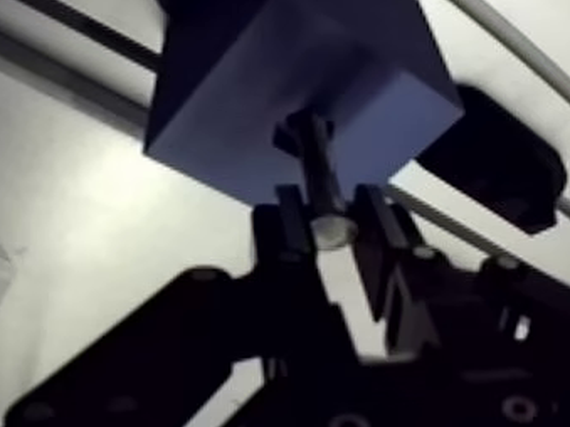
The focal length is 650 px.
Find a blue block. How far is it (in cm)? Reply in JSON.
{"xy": [298, 34], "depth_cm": 17.7}
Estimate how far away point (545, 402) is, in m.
0.082
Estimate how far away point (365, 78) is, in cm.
18.6
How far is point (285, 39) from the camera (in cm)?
17.8
